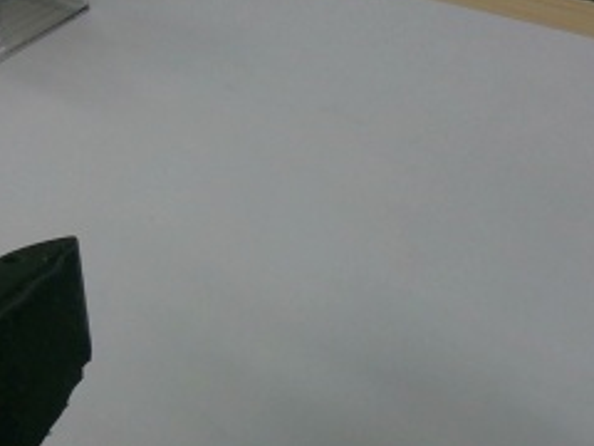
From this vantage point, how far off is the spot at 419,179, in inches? Around 9.6 in.
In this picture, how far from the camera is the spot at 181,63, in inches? Somewhere near 12.0 in.
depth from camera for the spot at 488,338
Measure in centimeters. The spot at 488,338 sits about 19.1 cm away.
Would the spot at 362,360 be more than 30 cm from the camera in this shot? No.
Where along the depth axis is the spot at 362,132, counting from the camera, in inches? About 10.4 in from the camera.
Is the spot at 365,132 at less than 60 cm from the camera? Yes.
